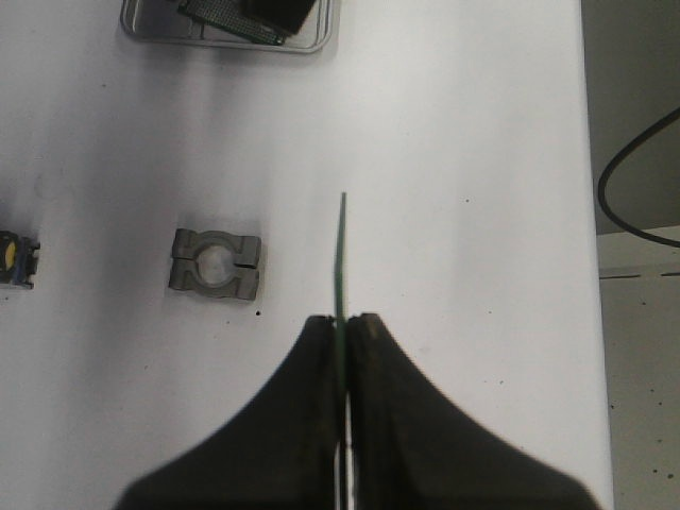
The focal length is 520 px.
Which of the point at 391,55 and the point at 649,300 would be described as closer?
the point at 391,55

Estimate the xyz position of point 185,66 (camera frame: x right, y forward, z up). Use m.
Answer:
(-0.108, 0.363, 0.114)

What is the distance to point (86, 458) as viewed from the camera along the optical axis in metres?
0.300

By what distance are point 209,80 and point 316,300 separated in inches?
6.65

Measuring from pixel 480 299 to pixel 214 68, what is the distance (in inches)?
9.33

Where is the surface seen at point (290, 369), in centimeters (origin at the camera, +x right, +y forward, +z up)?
(-0.9, 9.6, -2.5)

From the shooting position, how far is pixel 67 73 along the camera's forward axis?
0.360 meters

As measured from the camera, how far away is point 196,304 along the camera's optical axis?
322 millimetres

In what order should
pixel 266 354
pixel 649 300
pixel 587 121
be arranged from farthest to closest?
pixel 649 300 → pixel 587 121 → pixel 266 354

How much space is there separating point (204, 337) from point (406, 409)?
0.845 feet

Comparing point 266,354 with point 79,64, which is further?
point 79,64

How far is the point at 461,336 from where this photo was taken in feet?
1.049

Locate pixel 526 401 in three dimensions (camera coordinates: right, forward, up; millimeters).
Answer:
(110, 311, -101)

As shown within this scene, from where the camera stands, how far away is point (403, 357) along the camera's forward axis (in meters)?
0.102

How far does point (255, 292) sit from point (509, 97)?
0.217 m

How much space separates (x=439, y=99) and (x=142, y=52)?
208mm

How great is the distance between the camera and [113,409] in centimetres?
30.7

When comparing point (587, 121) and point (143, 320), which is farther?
point (587, 121)

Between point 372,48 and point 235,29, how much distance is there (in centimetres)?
9.7

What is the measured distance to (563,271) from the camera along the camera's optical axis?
0.330 meters

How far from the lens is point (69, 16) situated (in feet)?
1.218

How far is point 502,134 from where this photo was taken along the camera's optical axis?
0.353 m

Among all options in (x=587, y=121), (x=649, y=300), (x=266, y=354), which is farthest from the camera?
(x=649, y=300)
